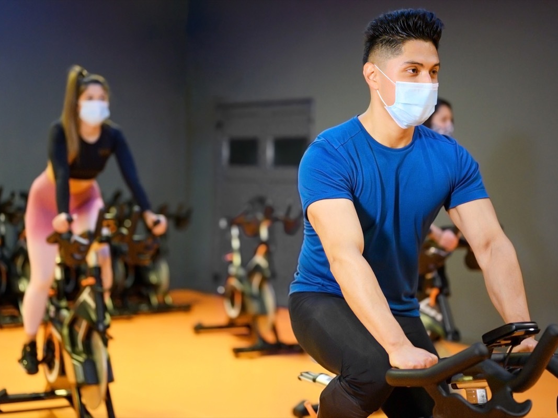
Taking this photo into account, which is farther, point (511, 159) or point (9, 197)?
point (9, 197)

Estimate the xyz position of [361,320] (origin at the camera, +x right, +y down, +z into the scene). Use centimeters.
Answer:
(21, 28, 196)

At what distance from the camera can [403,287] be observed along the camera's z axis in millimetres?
2349

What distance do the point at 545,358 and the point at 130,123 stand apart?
21.0 ft

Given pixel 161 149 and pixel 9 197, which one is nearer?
pixel 9 197

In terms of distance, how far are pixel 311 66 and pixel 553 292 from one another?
2866 mm

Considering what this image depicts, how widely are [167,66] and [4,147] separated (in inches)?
77.5

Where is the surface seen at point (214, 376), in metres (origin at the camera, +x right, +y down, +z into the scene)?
(-0.39, 1.01, 4.62)

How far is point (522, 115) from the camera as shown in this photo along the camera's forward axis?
17.1 ft

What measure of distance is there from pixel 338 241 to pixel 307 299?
35cm

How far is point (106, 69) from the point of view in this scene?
730 cm

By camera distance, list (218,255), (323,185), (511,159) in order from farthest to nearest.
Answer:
(218,255)
(511,159)
(323,185)

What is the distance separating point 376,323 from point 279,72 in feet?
17.5

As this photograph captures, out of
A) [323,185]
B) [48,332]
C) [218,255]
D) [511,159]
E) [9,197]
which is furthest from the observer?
[218,255]

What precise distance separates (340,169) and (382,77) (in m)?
0.32

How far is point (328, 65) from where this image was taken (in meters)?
6.55

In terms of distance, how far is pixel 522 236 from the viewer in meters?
5.22

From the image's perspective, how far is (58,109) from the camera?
693cm

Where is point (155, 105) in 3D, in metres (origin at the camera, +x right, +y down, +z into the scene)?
(-1.24, -1.04, 7.73)

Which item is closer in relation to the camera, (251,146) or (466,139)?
(466,139)

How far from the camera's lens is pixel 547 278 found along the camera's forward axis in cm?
509

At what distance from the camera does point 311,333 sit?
2.23m

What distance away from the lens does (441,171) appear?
7.63 ft
